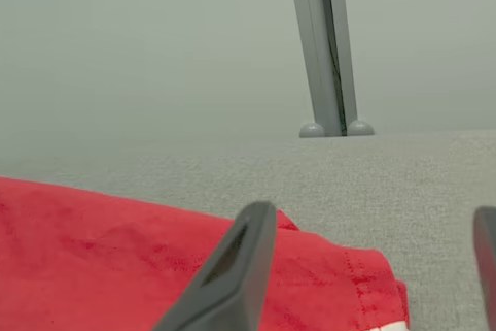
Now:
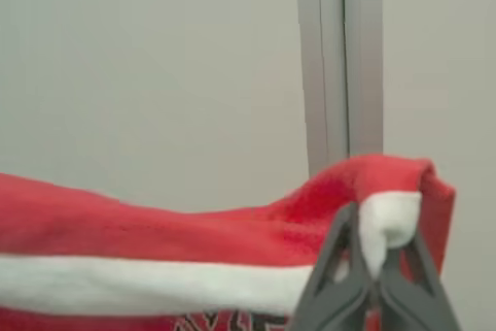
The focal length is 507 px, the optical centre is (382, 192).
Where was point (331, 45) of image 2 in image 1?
out of view
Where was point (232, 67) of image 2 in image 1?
out of view
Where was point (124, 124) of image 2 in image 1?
out of view
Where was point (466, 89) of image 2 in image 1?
out of view
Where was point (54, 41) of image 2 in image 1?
out of view
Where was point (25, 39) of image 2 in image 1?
out of view
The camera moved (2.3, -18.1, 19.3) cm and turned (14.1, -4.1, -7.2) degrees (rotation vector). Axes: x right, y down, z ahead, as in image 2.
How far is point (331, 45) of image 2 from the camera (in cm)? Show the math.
Same point in image 1: out of view, so can't triangulate
Depth by eye ≈ 43.2 cm
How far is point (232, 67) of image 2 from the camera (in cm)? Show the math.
Same point in image 1: out of view, so can't triangulate
Depth by eye ≈ 45.4 cm
